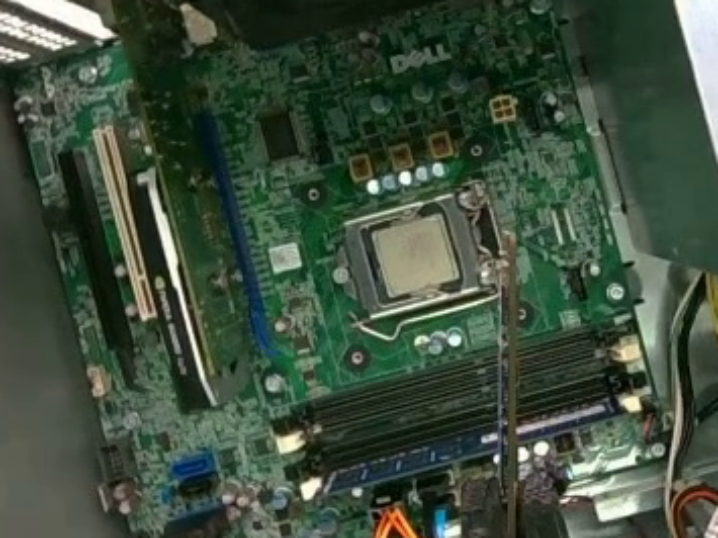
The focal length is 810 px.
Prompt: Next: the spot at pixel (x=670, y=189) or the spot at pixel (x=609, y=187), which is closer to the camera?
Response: Comparing the spot at pixel (x=670, y=189) and the spot at pixel (x=609, y=187), the smaller distance from the camera belongs to the spot at pixel (x=670, y=189).

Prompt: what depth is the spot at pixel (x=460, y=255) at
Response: From the viewpoint of this photo, the spot at pixel (x=460, y=255) is 34.8cm away.

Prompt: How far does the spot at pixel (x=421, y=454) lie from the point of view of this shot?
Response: The spot at pixel (x=421, y=454) is at a depth of 35.1cm.

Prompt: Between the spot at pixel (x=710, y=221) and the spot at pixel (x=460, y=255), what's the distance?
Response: The direct distance between the spot at pixel (x=710, y=221) and the spot at pixel (x=460, y=255) works out to 13.7cm.

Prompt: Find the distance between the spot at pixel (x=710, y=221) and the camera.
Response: The camera is separated from the spot at pixel (x=710, y=221) by 22.4cm.

